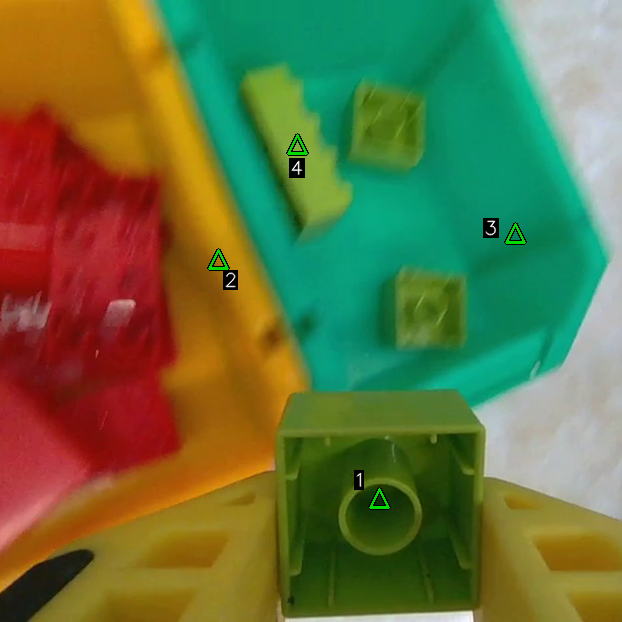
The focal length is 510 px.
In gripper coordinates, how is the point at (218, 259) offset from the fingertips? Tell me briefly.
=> Should be 0.05m to the left, 0.02m up and 0.07m forward.
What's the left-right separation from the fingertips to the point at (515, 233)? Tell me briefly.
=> From here, 0.06m to the right.
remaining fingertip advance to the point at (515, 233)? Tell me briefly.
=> 0.14m ahead.
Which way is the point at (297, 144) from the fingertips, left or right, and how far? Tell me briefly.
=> Should be 0.03m to the left.
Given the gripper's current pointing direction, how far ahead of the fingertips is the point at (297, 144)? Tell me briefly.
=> Something like 0.14m.
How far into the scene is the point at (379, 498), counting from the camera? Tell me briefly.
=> Approximately 0.09m.
